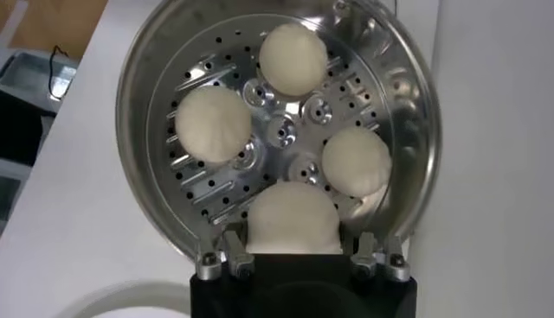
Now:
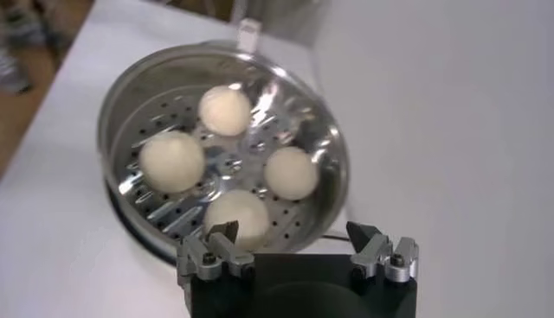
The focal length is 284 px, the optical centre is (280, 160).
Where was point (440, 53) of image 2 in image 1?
out of view
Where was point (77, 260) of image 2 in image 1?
[111, 197]
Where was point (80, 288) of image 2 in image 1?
[112, 223]
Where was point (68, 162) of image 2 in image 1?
[108, 92]
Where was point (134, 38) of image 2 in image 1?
out of view
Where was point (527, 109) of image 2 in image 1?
out of view
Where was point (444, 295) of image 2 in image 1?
out of view
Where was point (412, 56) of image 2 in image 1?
out of view
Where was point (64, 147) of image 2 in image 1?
[105, 74]
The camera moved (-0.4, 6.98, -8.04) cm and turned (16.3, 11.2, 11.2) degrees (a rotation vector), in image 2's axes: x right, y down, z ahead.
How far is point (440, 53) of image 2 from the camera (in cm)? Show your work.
Match in image 1: out of view, so can't triangulate
Depth by eye: about 47.1 cm
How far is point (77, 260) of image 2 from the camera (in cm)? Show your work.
Match in image 1: (111, 197)
Lens distortion: small
With the camera's turn undone = (111, 197) rotated by (-16.3, -11.2, -11.2) degrees = (22, 348)
Parallax in y = 348 - 260 = 88 px
Pixels from centre = 348 - 160 = 188 px
Depth = (focal length * move down - pixels from centre * move ahead) / parallax = (284 * 6.98 - 188 * (-8.04)) / 88 = (1982.32 - (-1511.52)) / 88 = 3493.84 / 88 = 39.7 cm
